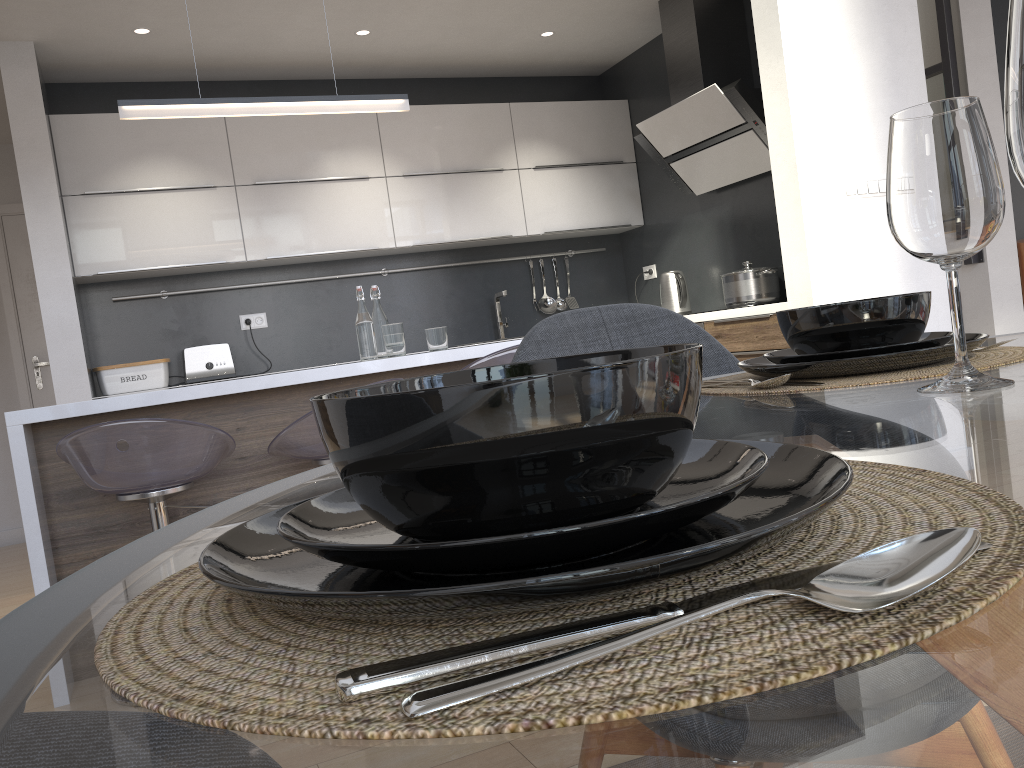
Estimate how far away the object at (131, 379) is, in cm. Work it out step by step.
Opposite edges: (95, 381), (168, 372)
Physical size ≈ 38.5 cm
Size in pixels = √((168 - 95)² + (381 - 372)²) = 74 px
Focal length ≈ 890 px
Distance from the camera = focal length × physical size / size in pixels = 890 × 38.5 / 74 = 463.0 cm
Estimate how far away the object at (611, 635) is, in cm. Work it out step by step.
Opposite edges: (346, 697), (979, 548)
Physical size ≈ 27.3 cm
Size in pixels = √((979 - 346)² + (697 - 548)²) = 650 px
Distance from the camera = focal length × physical size / size in pixels = 890 × 27.3 / 650 = 37.4 cm
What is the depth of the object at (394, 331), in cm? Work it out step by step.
Opposite edges: (357, 327), (446, 327)
Physical size ≈ 31.2 cm
Size in pixels = 446 - 357 = 89 px
Distance from the camera = focal length × physical size / size in pixels = 890 × 31.2 / 89 = 312.0 cm
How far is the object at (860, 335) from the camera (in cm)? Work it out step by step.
Opposite edges: (739, 364), (952, 333)
Physical size ≈ 23.6 cm
Size in pixels = √((952 - 739)² + (364 - 333)²) = 215 px
Distance from the camera = focal length × physical size / size in pixels = 890 × 23.6 / 215 = 97.7 cm
